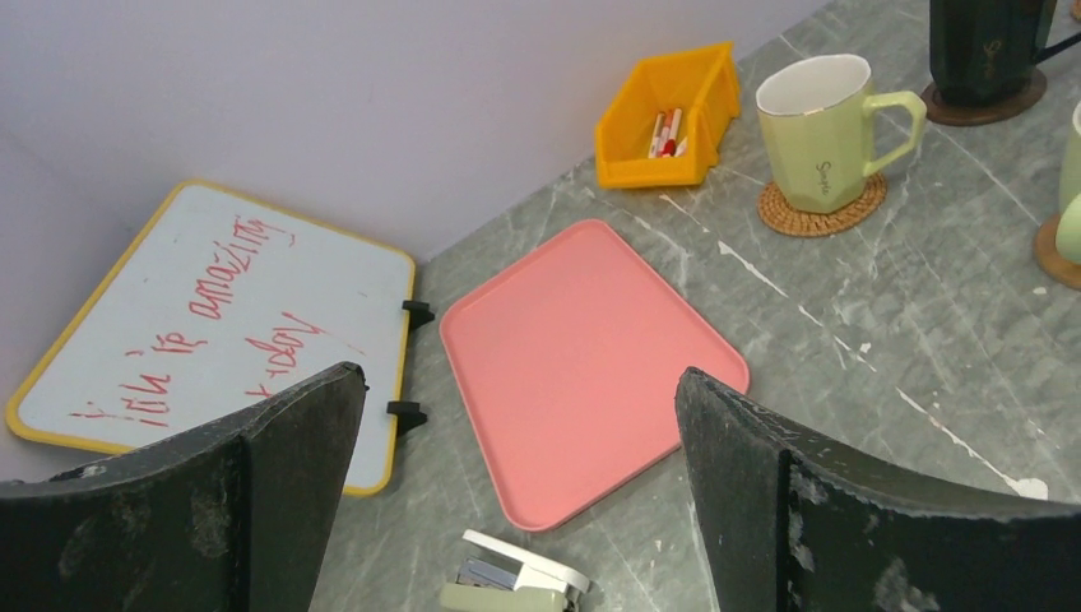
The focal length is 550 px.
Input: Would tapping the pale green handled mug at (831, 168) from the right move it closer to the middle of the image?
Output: yes
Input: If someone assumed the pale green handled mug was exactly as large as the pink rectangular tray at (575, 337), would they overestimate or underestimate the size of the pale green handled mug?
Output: overestimate
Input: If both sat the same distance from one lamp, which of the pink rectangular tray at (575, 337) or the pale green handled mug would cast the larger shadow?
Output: the pink rectangular tray
